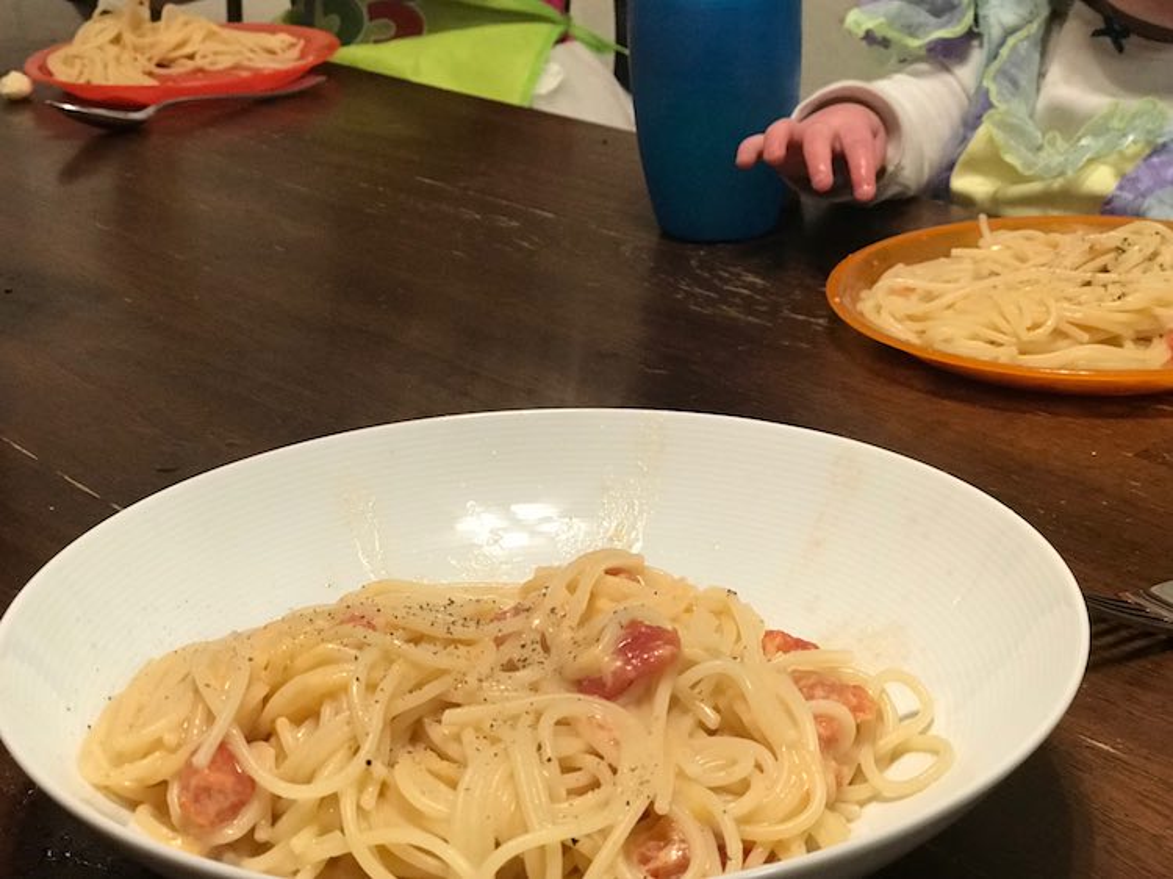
Looking at this photo, what's the depth of the metal spoon at (149, 111)? -> 1.118 m.
Measure how much further back the red plate at (194, 80) is relative to the spot at (779, 512). -> Depth difference is 0.545 m.
Which is closer: the spot at (513, 388), the spot at (706, 113)? -> The spot at (513, 388) is nearer.
